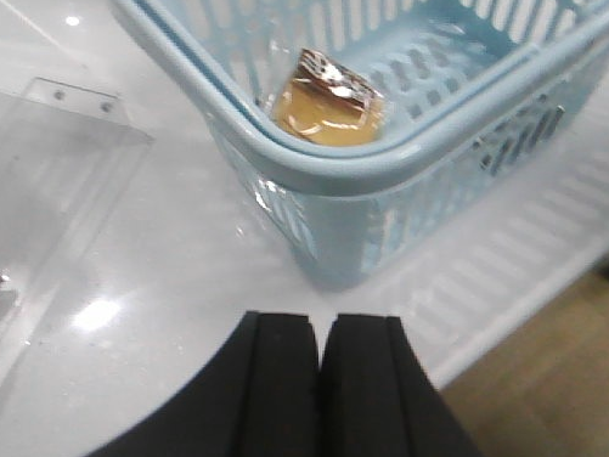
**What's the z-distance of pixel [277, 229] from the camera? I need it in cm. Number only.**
45

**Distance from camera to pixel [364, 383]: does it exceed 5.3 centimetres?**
yes

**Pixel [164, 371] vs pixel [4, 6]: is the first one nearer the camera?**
yes

